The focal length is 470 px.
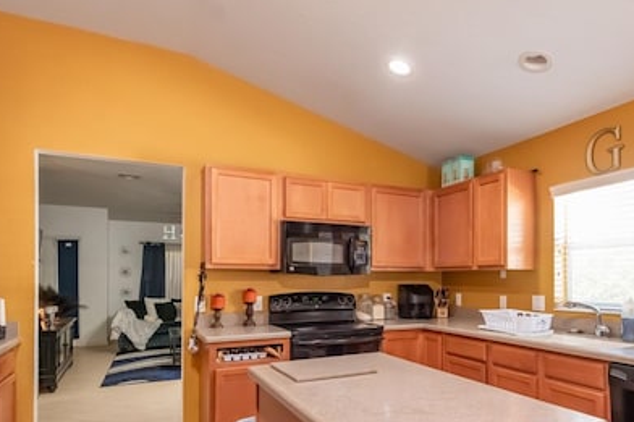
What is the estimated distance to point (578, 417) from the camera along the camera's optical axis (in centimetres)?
111

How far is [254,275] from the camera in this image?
3.94 meters

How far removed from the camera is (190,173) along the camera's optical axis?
152 inches

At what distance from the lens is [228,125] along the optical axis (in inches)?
158

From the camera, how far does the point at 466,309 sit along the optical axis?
4.18m

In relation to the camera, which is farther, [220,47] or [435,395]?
[220,47]

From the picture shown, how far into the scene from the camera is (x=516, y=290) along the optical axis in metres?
3.61

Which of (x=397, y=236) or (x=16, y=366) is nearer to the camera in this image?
(x=16, y=366)

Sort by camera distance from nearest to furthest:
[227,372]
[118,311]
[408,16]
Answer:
[408,16]
[227,372]
[118,311]

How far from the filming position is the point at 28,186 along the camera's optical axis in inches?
138

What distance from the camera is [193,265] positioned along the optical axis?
3751mm

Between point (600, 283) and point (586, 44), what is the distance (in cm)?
157

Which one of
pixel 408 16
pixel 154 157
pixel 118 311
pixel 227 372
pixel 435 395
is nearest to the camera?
pixel 435 395

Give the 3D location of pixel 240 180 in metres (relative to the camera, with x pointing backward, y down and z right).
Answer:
(-3.72, -0.22, -0.55)

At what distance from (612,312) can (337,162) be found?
257 cm

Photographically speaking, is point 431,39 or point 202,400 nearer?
point 431,39

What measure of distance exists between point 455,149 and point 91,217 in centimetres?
677

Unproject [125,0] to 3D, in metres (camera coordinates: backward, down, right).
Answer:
(-3.26, -1.29, -1.15)

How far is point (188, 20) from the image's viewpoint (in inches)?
134

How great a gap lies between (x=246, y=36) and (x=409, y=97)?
3.95 ft

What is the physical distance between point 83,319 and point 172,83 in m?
6.04

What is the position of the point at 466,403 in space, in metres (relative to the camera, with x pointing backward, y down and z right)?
(-1.29, 0.57, 0.44)

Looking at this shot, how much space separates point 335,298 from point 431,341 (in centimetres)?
91
